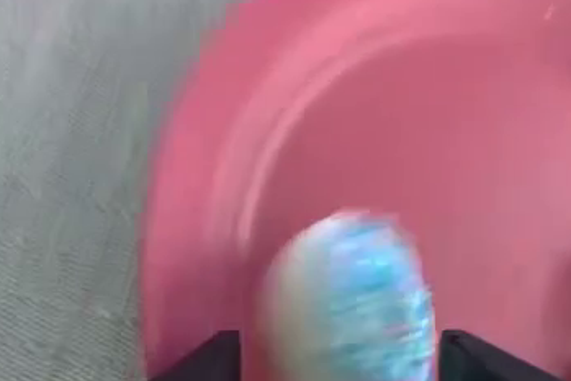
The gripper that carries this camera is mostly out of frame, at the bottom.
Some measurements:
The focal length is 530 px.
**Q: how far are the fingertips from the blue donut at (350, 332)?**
11 millimetres

